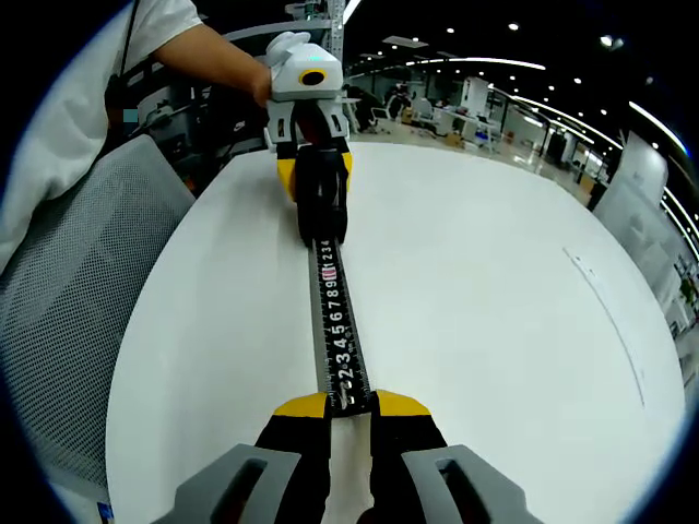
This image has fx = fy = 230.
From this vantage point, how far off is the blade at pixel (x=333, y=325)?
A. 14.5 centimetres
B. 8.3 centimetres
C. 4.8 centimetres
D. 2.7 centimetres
A
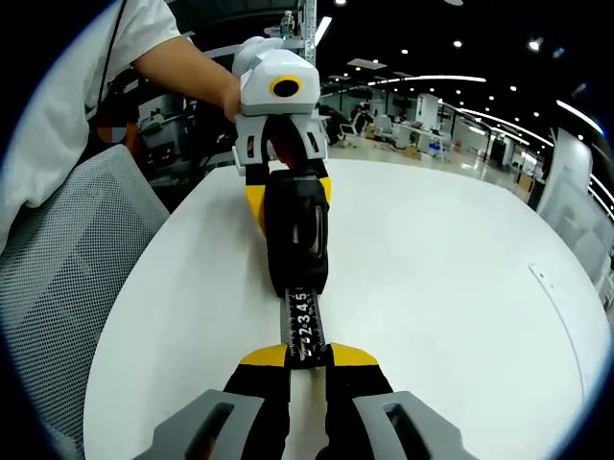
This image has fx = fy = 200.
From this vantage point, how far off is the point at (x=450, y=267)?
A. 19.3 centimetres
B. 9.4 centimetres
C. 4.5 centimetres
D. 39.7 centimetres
A
